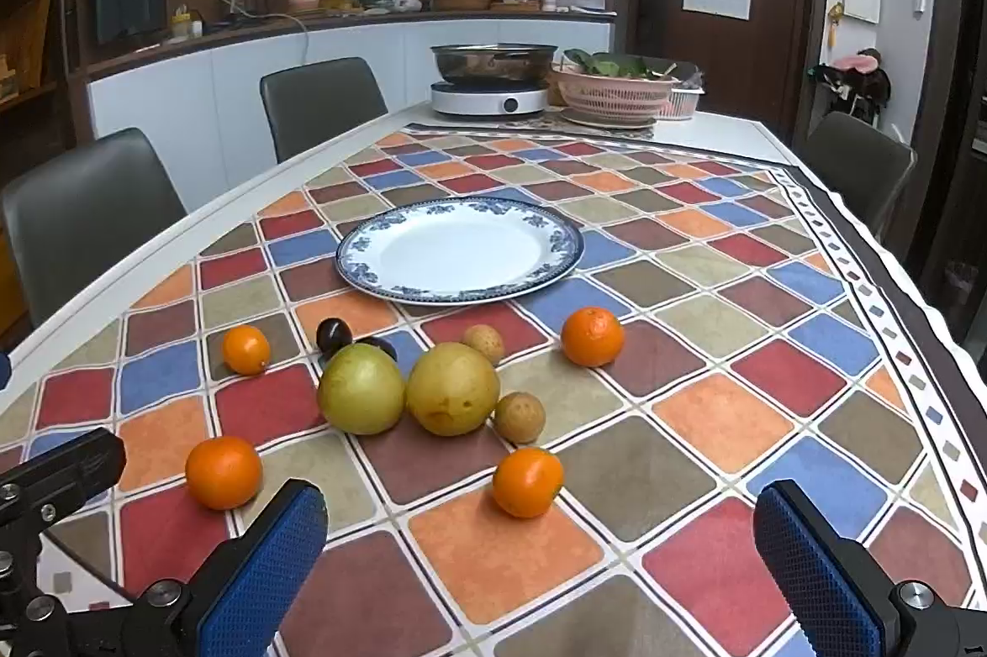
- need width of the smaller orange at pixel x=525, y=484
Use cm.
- The smaller orange at pixel x=525, y=484: about 2.9 cm.
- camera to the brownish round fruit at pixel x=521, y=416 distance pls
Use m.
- Depth: 0.261 m.
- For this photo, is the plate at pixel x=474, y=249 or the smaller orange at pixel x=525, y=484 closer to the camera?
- the smaller orange
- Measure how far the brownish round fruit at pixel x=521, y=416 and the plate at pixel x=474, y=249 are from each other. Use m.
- About 0.236 m, straight-line.
